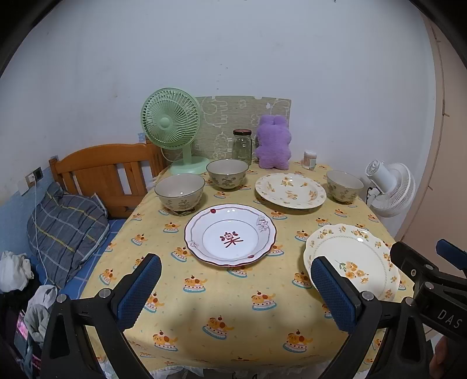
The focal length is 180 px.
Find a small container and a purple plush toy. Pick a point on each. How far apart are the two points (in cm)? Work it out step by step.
Small container: pixel (310, 159), depth ≈ 67.4 cm
Purple plush toy: pixel (273, 143), depth ≈ 64.2 cm
Gap in the image plane ≈ 17.0 cm
Depth gap = 67.4 - 64.2 = 3.2 cm
Total distance = √(gap in the image plane² + depth gap²) = √(17.0² + 3.2²) = 17.3 cm
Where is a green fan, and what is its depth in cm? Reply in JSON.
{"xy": [172, 125], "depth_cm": 49.3}
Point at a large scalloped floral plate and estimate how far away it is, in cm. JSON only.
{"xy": [355, 256], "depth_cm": 30.1}
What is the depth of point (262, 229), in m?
0.364
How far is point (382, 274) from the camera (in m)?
0.246
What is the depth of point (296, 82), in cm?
58.7
